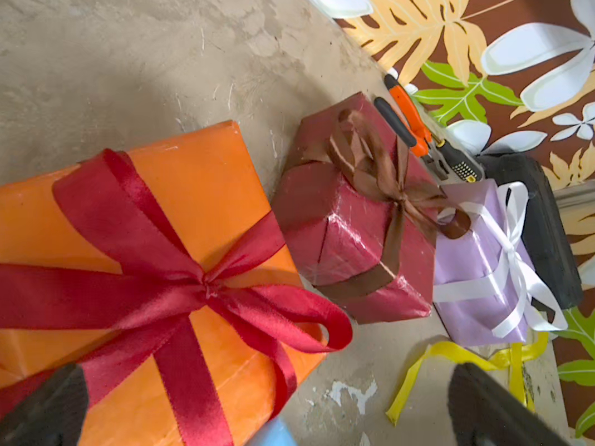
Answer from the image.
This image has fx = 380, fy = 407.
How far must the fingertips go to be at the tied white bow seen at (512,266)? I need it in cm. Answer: 42.1 centimetres
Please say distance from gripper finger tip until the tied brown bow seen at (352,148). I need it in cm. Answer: 19.9 centimetres
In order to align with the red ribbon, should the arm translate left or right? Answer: left
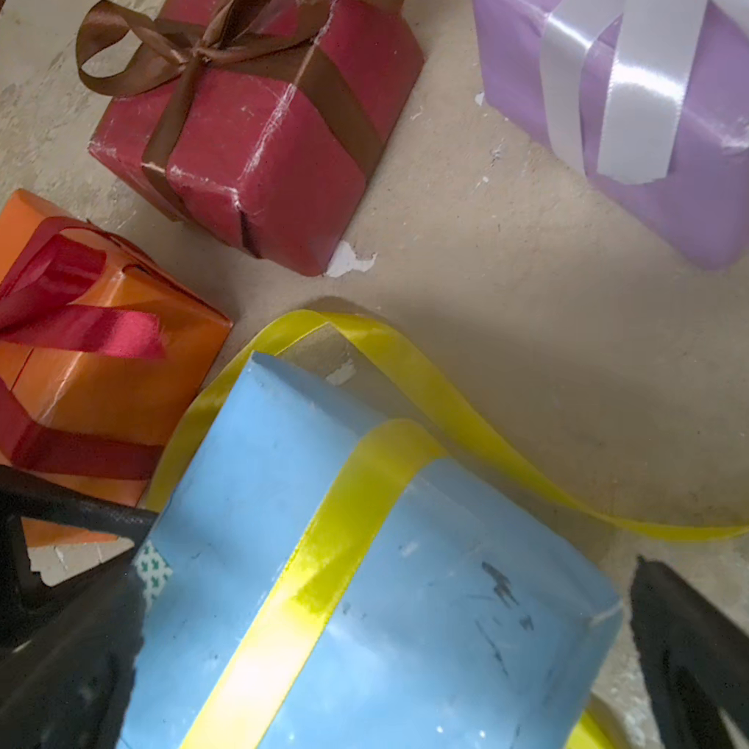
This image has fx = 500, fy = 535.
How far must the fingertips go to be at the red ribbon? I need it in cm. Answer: 22.3 centimetres
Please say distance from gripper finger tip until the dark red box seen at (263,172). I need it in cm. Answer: 17.2 centimetres
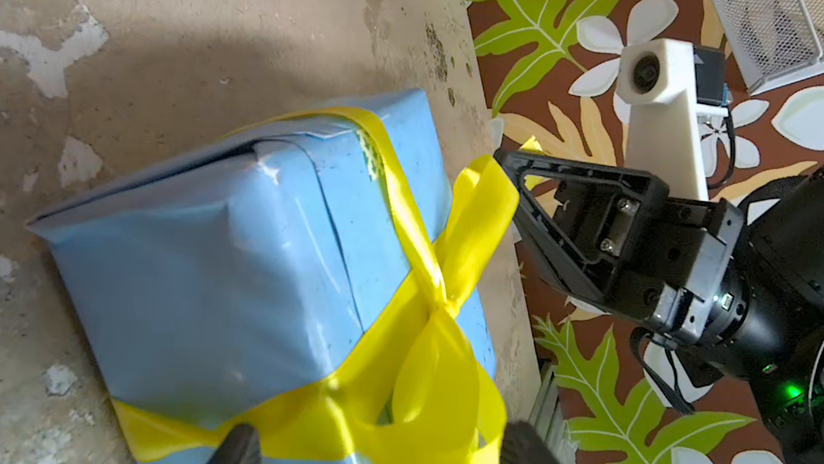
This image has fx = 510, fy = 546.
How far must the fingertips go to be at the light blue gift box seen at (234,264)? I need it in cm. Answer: 5.1 centimetres
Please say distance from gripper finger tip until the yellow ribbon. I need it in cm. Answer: 4.7 centimetres
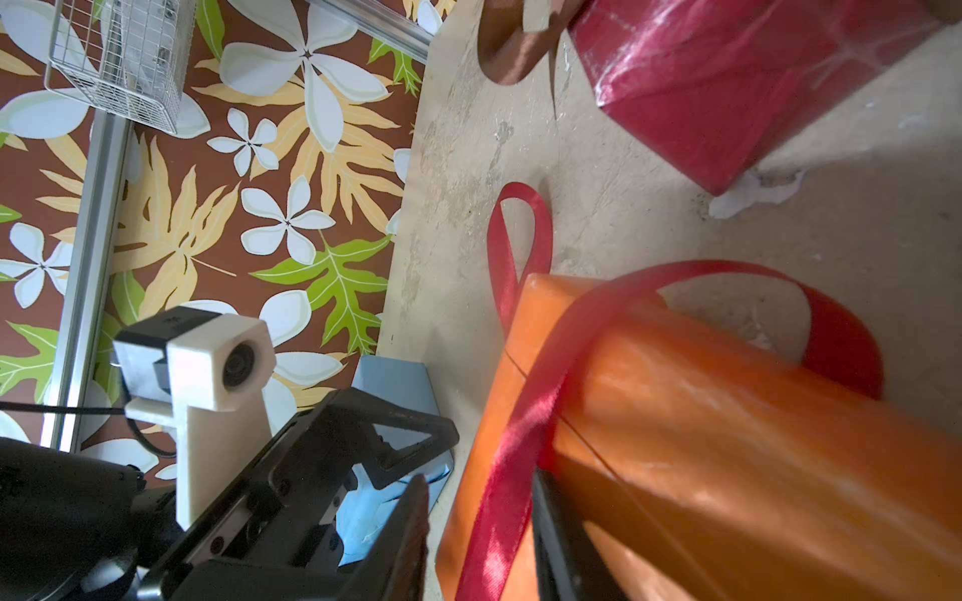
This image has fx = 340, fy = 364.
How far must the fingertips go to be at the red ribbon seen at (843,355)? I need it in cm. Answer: 11.6 centimetres
